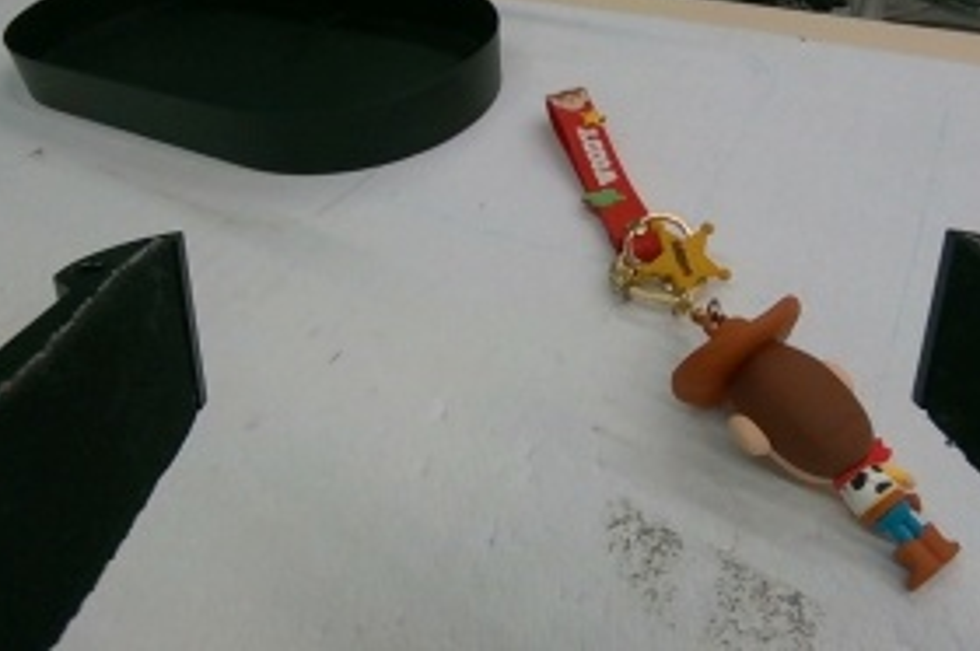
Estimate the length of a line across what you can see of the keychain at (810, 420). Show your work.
Actual size: about 15.5 cm
Opposite edges: (586, 200), (950, 558)
Size in the image = sqrt((950 - 586)^2 + (558 - 200)^2) = 511 px
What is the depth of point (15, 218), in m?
0.320
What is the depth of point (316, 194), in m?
0.313
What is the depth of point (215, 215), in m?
0.307
